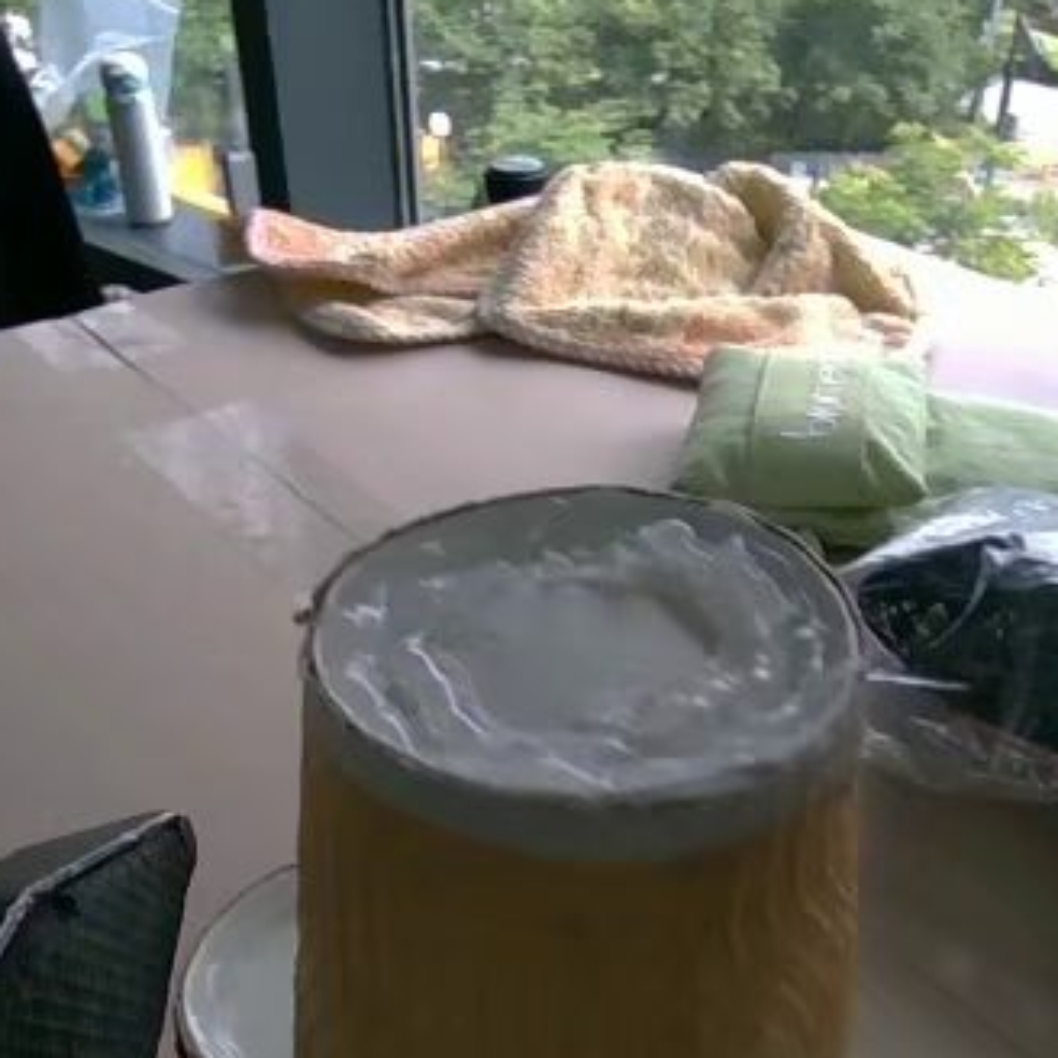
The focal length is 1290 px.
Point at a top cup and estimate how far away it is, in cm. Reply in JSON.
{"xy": [582, 937], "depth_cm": 9.4}
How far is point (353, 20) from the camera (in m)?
1.138
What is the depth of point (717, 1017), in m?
0.100
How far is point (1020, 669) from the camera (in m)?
0.285
